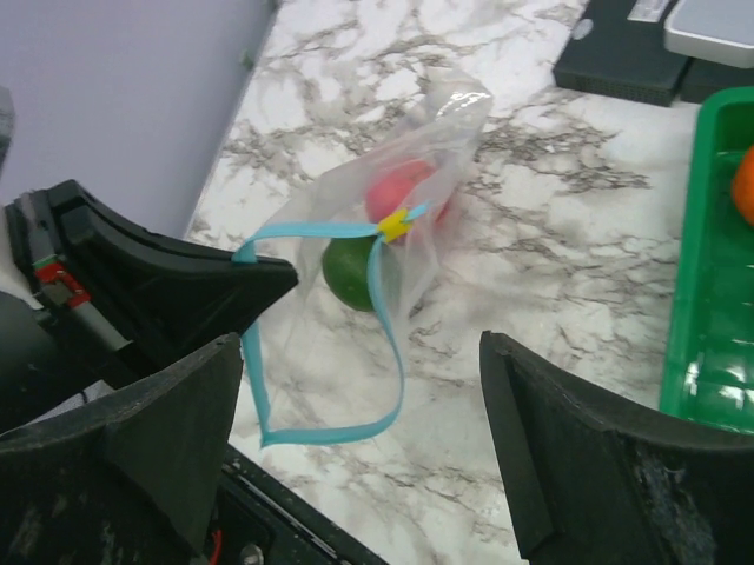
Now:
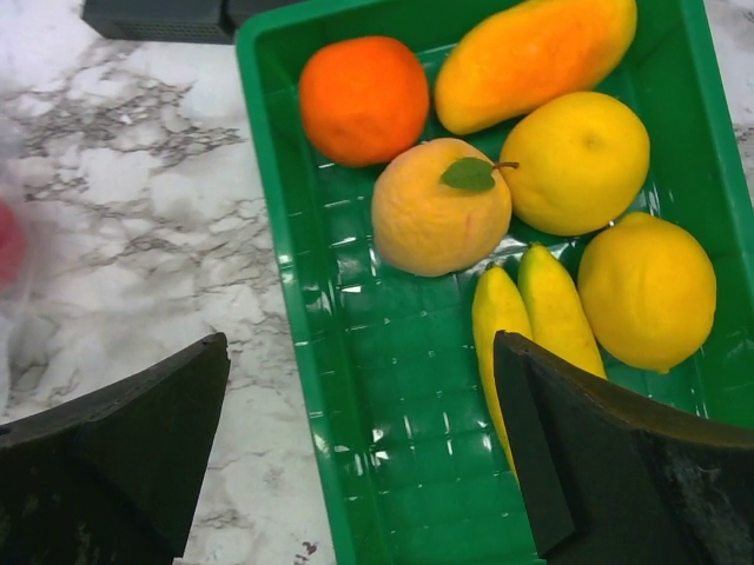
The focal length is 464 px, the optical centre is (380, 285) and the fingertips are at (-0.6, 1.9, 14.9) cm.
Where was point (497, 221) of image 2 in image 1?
out of view
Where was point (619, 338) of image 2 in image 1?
out of view
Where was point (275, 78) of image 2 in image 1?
[719, 142]
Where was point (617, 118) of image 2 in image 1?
out of view
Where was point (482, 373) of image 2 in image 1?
out of view
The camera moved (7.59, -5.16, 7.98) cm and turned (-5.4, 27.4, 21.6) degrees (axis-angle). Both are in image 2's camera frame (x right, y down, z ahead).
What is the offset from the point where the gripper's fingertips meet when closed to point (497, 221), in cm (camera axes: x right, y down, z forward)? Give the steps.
Same point in image 1: out of view, so can't triangulate
Estimated depth ≈ 24.0 cm
Right of the camera = (x - centre x) × depth / focal length = (497 - 380) × 24.0 / 464 = 6.1 cm
Down from the camera = (y - centre y) × depth / focal length = (221 - 285) × 24.0 / 464 = -3.3 cm
Offset = (right, down, depth) - fingertips = (6.1, -3.3, 24.0) - (-0.6, 1.9, 14.9) = (6.7, -5.2, 9.1) cm
Between the fingers? no
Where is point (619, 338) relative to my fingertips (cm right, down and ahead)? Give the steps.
Same point in image 1: out of view, so can't triangulate
Estimated depth ≈ 24.8 cm
Right of the camera = (x - centre x) × depth / focal length = (619 - 380) × 24.8 / 464 = 12.8 cm
Down from the camera = (y - centre y) × depth / focal length = (338 - 285) × 24.8 / 464 = 2.8 cm
Offset = (right, down, depth) - fingertips = (12.8, 2.8, 24.8) - (-0.6, 1.9, 14.9) = (13.4, 0.9, 9.9) cm
Between the fingers? no
